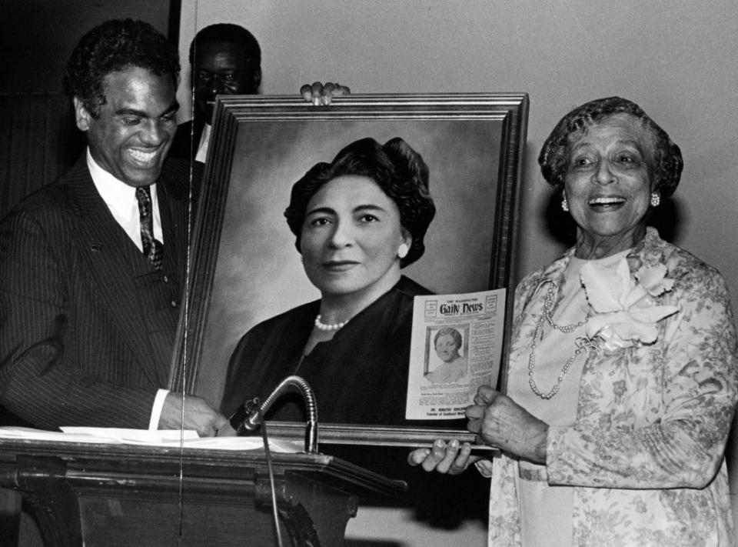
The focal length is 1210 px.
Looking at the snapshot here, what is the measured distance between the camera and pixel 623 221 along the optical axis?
2959mm

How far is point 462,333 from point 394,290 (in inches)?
9.8

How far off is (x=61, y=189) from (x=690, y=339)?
4.95ft

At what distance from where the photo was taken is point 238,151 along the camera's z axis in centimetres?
328

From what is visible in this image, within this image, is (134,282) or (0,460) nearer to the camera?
(0,460)

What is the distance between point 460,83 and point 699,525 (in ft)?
7.30

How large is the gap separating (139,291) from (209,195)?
0.40 metres

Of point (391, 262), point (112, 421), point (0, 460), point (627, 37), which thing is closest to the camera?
point (0, 460)

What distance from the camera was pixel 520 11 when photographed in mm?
4484

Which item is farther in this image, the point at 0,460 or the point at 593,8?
the point at 593,8

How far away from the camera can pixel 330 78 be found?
179 inches

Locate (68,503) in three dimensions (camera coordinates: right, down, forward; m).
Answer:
(-0.58, 0.44, 2.33)

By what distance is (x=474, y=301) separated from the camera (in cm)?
306

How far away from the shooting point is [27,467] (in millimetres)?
2289

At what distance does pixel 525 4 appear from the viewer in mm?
4488

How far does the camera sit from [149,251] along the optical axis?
301 cm

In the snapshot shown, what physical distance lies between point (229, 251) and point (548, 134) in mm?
1654

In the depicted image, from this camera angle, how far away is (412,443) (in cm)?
293

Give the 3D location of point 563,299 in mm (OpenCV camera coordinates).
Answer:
(489, 66, 3059)

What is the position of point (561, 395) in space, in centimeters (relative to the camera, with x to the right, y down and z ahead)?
(46, 29, 289)

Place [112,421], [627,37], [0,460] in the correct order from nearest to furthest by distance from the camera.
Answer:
[0,460]
[112,421]
[627,37]

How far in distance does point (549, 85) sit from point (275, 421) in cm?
206
